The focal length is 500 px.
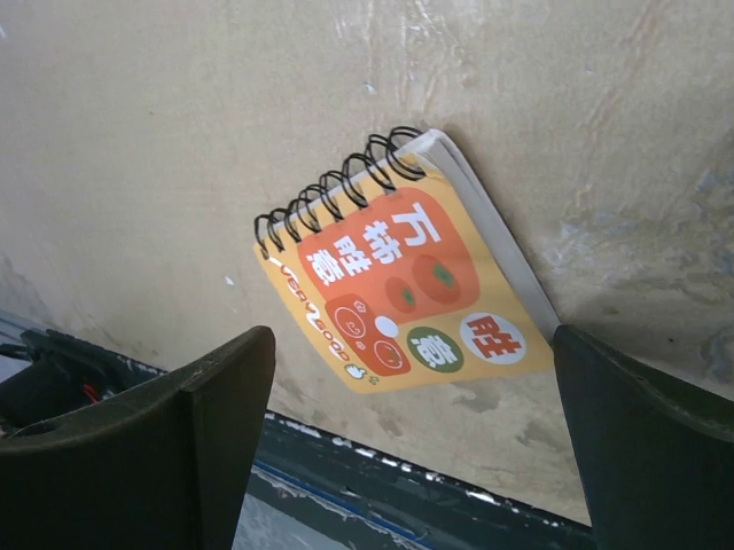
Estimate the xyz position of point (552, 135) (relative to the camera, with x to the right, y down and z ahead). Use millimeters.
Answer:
(46, -35, 120)

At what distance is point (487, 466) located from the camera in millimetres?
209

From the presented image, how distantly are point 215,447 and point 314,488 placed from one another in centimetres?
24.3

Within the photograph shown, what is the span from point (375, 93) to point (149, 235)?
0.616 ft

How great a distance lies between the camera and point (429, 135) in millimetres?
138

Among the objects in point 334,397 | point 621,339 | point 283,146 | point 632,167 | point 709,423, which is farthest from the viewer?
point 334,397

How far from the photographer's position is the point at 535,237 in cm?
13.8

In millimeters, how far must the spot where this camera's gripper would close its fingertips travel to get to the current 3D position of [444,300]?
17

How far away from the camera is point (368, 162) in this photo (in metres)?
0.162

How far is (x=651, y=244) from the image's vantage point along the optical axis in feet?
0.388

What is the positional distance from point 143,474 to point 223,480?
0.034 m

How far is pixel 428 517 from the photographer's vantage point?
25.7 cm

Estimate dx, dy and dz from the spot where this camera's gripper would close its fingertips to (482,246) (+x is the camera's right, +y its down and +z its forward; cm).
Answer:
(1.9, -2.6, -1.0)

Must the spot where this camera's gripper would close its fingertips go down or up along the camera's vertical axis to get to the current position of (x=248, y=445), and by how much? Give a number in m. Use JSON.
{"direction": "down", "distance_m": 0.025}

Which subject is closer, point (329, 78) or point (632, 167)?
point (632, 167)

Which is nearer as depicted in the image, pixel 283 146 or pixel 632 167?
pixel 632 167

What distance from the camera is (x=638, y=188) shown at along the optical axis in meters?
0.113

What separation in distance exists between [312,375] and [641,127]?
19.6cm

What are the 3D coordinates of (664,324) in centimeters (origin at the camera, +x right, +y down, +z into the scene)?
(8.0, 1.3, 12.6)

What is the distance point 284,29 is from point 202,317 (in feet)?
0.630

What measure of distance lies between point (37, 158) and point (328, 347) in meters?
0.236

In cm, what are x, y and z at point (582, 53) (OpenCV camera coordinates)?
(4.8, -5.0, 10.7)

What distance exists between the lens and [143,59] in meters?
0.206

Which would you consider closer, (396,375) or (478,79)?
(478,79)

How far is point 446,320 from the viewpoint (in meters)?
0.162

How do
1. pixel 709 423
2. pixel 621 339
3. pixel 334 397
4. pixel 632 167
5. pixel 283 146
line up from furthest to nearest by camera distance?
pixel 334 397
pixel 283 146
pixel 621 339
pixel 632 167
pixel 709 423

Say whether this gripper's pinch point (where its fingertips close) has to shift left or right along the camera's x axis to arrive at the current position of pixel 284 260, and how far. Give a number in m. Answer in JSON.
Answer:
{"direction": "left", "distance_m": 0.045}
